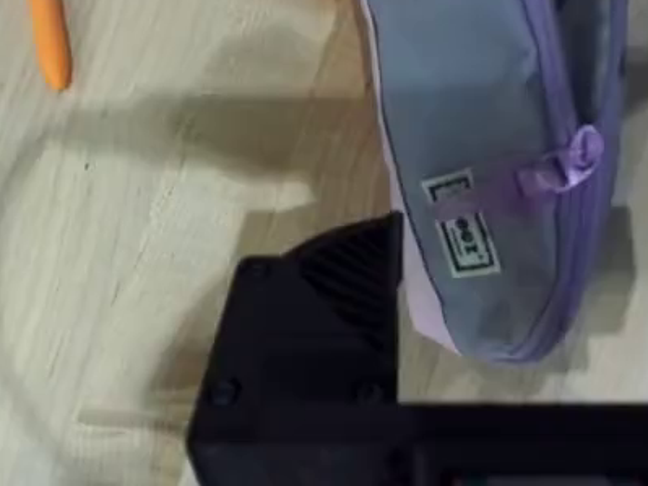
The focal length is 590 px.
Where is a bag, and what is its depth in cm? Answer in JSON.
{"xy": [483, 114], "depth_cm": 19.7}
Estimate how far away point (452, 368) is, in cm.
26.9
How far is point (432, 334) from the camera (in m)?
0.25
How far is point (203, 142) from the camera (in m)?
0.25
